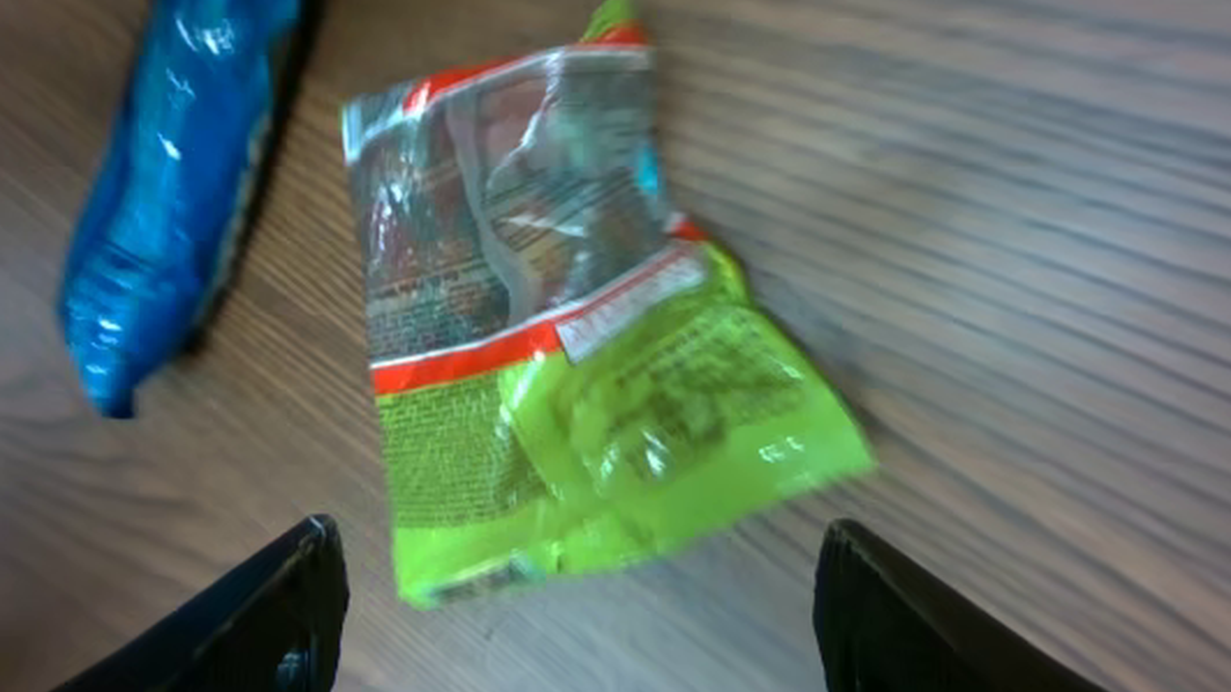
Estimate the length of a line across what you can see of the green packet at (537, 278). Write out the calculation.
True size ≈ 14.2 cm
Endpoints: (455, 70), (648, 556)
Size in pixels = √((648 − 455)² + (556 − 70)²) = 523 px
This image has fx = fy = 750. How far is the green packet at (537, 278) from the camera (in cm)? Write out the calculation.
Depth = focal length × true size ÷ size in pixels = 750 × 14.2 ÷ 523 = 20.4 cm
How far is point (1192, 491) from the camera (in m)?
0.174
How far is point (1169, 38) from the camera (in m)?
0.175
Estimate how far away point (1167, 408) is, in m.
0.175
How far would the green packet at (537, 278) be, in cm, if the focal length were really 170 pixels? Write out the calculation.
Depth = focal length × true size ÷ size in pixels = 170 × 14.2 ÷ 523 = 4.6 cm
